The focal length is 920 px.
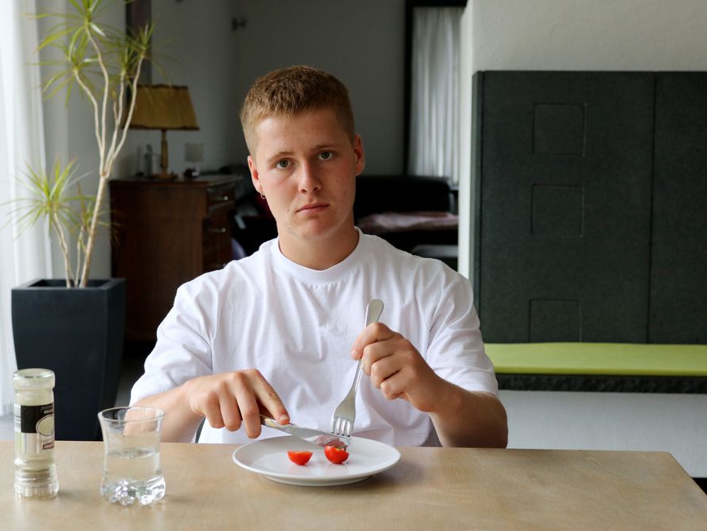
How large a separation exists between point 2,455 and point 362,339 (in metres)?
0.52

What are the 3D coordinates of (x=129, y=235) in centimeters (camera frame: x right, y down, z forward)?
(-124, -17, 504)

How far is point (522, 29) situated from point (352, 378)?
6.06ft

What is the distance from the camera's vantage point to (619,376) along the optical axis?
8.88 feet

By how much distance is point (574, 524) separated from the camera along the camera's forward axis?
3.32 ft

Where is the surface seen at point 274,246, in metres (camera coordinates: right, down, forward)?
(-0.14, -0.03, 1.65)

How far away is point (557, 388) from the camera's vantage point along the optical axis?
273 cm

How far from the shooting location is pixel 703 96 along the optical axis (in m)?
2.93

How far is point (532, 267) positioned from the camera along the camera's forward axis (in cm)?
304

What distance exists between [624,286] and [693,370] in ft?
1.39

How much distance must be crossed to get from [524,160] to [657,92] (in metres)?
0.47

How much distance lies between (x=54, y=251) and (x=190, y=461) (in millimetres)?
3194

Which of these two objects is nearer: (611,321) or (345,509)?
(345,509)

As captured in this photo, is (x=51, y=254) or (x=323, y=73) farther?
(x=51, y=254)

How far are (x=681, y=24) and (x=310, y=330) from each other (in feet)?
6.68

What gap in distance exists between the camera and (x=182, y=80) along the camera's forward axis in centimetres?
681

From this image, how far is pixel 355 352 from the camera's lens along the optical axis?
1226mm

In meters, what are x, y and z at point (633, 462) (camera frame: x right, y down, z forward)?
(0.38, 0.27, 1.25)

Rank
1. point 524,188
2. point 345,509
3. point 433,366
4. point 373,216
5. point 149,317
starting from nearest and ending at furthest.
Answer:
point 345,509
point 433,366
point 524,188
point 149,317
point 373,216

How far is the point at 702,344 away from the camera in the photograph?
304 centimetres

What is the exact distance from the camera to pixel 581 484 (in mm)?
1147

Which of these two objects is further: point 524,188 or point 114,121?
point 114,121

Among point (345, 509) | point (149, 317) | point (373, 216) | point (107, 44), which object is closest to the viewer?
point (345, 509)
